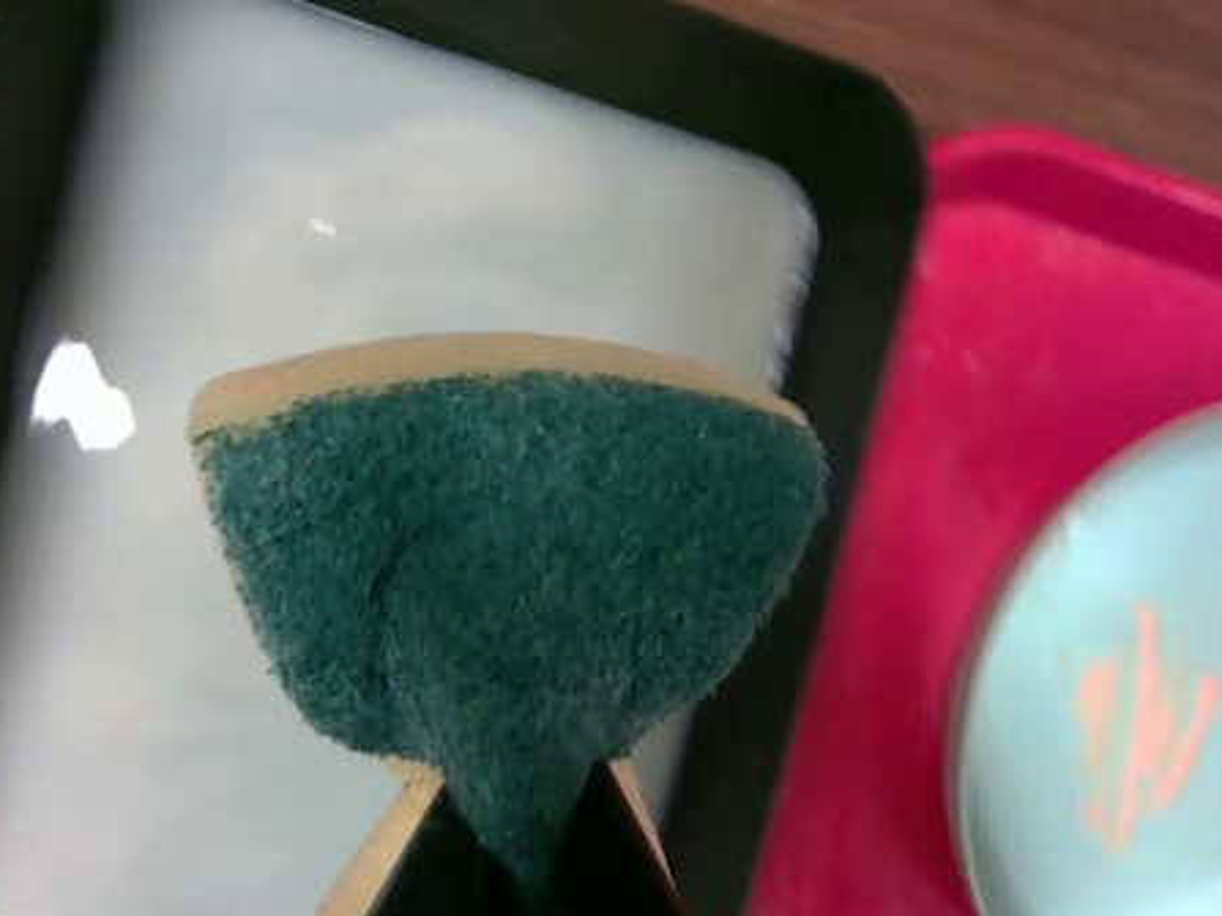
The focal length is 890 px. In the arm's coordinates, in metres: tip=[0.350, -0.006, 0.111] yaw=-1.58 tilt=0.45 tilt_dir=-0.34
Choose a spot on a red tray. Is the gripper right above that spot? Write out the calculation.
Red tray: pixel (944, 384)
Going straight down, the gripper lands at: (525, 809)
Gap right in the image ~ 0.128 m
Gap up in the image ~ 0.060 m
Image right, in the arm's axes = (cos(yaw), sin(yaw)) = (cos(-1.58), sin(-1.58)) = (-0.009, -1.000)
Image up, in the arm's axes = (-sin(yaw), cos(yaw)) = (1.000, -0.009)
Move = gap right * image right + gap up * image up = 0.128 * (-0.009, -1.000) + 0.060 * (1.000, -0.009) = (0.059, -0.129) m
Goal = tip + move = (0.350, -0.006) + (0.059, -0.129) = (0.409, -0.135) m
Distance to move = sqrt(0.059**2 + (-0.129)**2) = 0.142 m
Lined up (within 0.02 m)? 0.142 >= 0.02, so no
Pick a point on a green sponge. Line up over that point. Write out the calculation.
Green sponge: pixel (509, 548)
Going straight down, the gripper lands at: (525, 809)
Gap right in the image ~ -0.003 m
Gap up in the image ~ 0.029 m
Image right, in the arm's axes = (cos(yaw), sin(yaw)) = (cos(-1.58), sin(-1.58)) = (-0.009, -1.000)
Image up, in the arm's axes = (-sin(yaw), cos(yaw)) = (1.000, -0.009)
Move = gap right * image right + gap up * image up = -0.003 * (-0.009, -1.000) + 0.029 * (1.000, -0.009) = (0.029, 0.003) m
Goal = tip + move = (0.350, -0.006) + (0.029, 0.003) = (0.379, -0.003) m
Distance to move = sqrt(0.029**2 + 0.003**2) = 0.029 m
Already lined up (within 0.02 m)? 0.029 >= 0.02, so no
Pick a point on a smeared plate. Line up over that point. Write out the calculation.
Smeared plate: pixel (1190, 682)
Going straight down, the gripper lands at: (525, 809)
Gap right in the image ~ 0.208 m
Gap up in the image ~ -0.022 m (measured parallel to the ground, though from here the point appears above the landing spot)
Image right, in the arm's axes = (cos(yaw), sin(yaw)) = (cos(-1.58), sin(-1.58)) = (-0.009, -1.000)
Image up, in the arm's axes = (-sin(yaw), cos(yaw)) = (1.000, -0.009)
Move = gap right * image right + gap up * image up = 0.208 * (-0.009, -1.000) + (-0.022) * (1.000, -0.009) = (-0.024, -0.208) m
Goal = tip + move = (0.350, -0.006) + (-0.024, -0.208) = (0.326, -0.214) m
Distance to move = sqrt((-0.024)**2 + (-0.208)**2) = 0.209 m
Already lined up (within 0.02 m)? 0.209 >= 0.02, so no
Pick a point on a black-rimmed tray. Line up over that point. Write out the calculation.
Black-rimmed tray: pixel (127, 302)
Going straight down, the gripper lands at: (525, 809)
Gap right in the image ~ -0.075 m
Gap up in the image ~ 0.073 m
Image right, in the arm's axes = (cos(yaw), sin(yaw)) = (cos(-1.58), sin(-1.58)) = (-0.009, -1.000)
Image up, in the arm's axes = (-sin(yaw), cos(yaw)) = (1.000, -0.009)
Move = gap right * image right + gap up * image up = -0.075 * (-0.009, -1.000) + 0.073 * (1.000, -0.009) = (0.074, 0.074) m
Goal = tip + move = (0.350, -0.006) + (0.074, 0.074) = (0.424, 0.068) m
Distance to move = sqrt(0.074**2 + 0.074**2) = 0.105 m
Already lined up (within 0.02 m)? 0.105 >= 0.02, so no
